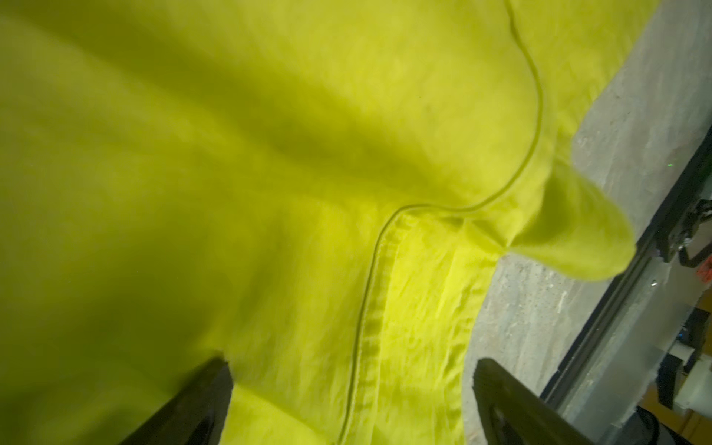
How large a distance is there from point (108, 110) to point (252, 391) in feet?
0.318

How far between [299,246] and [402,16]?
79 millimetres

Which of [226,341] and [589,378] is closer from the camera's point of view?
[226,341]

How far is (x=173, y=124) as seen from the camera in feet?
0.235

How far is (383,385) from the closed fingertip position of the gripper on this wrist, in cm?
5.0

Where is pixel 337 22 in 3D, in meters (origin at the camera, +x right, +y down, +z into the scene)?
(-0.004, -0.056, 0.073)

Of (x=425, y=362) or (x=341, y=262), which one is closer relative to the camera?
(x=341, y=262)

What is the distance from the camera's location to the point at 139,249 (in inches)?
2.91

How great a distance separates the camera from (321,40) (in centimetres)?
7.3

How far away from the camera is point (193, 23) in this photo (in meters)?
0.065

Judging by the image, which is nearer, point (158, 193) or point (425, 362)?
point (158, 193)

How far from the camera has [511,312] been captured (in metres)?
0.192

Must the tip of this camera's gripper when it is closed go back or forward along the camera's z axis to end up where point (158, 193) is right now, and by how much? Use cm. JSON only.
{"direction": "back", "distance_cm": 2.2}

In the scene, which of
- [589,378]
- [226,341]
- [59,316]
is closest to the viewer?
[59,316]

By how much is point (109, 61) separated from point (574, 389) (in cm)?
46.3

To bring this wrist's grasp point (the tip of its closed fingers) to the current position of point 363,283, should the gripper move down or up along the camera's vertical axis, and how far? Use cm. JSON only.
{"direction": "up", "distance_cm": 2.6}

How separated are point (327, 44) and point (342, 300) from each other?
88 mm

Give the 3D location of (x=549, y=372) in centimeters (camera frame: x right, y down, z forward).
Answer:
(20.7, 14.3, 26.1)

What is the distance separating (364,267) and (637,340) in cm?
49.7

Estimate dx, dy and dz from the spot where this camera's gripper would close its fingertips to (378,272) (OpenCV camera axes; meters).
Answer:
(0.012, -0.031, 0.018)

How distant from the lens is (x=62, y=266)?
6.6 cm

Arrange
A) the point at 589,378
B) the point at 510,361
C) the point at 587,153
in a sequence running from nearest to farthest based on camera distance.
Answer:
1. the point at 587,153
2. the point at 510,361
3. the point at 589,378

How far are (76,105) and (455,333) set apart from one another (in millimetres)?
179

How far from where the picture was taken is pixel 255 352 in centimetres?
9.3

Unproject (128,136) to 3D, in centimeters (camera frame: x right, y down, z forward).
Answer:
(-6.1, -2.3, 6.8)

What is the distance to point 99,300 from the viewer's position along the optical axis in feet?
0.237

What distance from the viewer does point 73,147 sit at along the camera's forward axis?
6.3 cm
